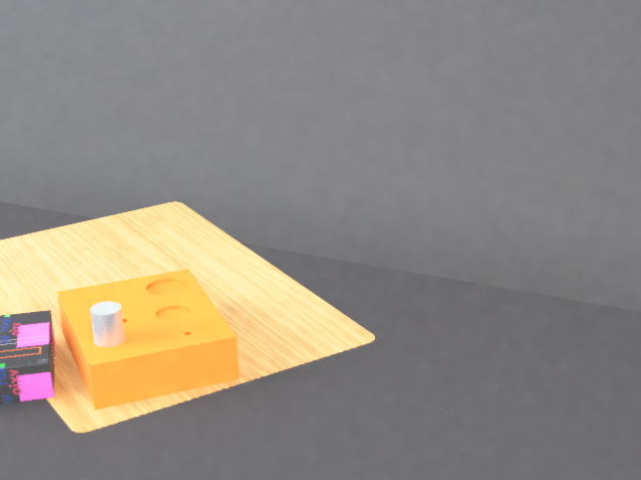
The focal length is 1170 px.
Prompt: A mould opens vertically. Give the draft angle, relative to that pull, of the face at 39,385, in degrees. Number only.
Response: 0

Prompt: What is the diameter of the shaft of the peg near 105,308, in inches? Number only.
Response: 1

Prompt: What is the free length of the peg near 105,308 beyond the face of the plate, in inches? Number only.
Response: 1

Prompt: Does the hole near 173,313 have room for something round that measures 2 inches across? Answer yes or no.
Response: No

